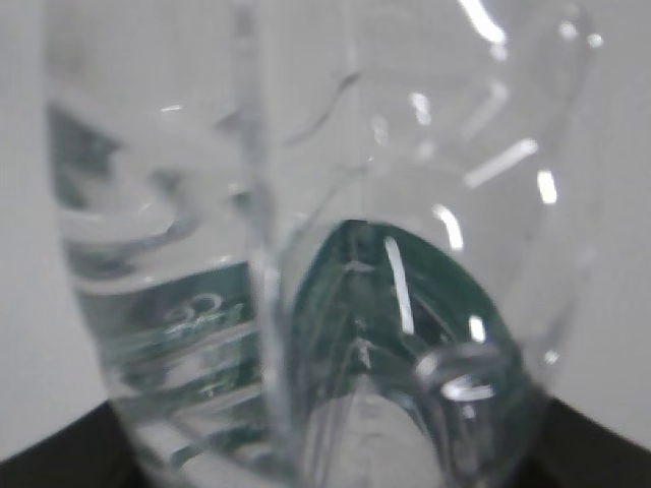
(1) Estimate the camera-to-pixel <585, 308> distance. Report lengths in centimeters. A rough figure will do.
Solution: 27 cm
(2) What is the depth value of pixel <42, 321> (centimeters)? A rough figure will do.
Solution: 31 cm
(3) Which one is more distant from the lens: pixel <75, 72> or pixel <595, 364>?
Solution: Pixel <75, 72>
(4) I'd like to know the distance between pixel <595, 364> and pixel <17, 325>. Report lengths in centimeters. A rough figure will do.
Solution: 32 cm
